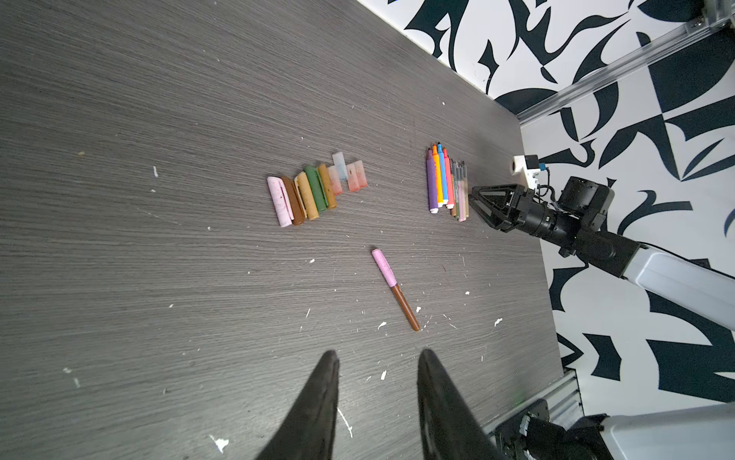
(1) Could you estimate how far the spot at pixel <640, 134> is from the camera?
[A] 0.651 m
[B] 1.184 m
[C] 2.153 m
[D] 0.358 m
Solution: A
(2) Please verify whether the lens is less than 0.4 m from the spot at pixel <574, 340>.
[A] Yes
[B] No
Solution: B
(3) What's the camera depth reading for the spot at pixel <354, 329>?
[A] 0.341 m
[B] 0.652 m
Solution: A
(4) What's the distance between the spot at pixel <540, 421> and the spot at pixel <497, 331>?
[A] 0.051 m
[B] 0.028 m
[C] 0.165 m
[D] 0.092 m
Solution: C
(5) In three-dimensional space, how far apart are the spot at pixel <354, 329> and the spot at pixel <666, 101>?
[A] 0.882 m
[B] 1.837 m
[C] 3.828 m
Solution: A
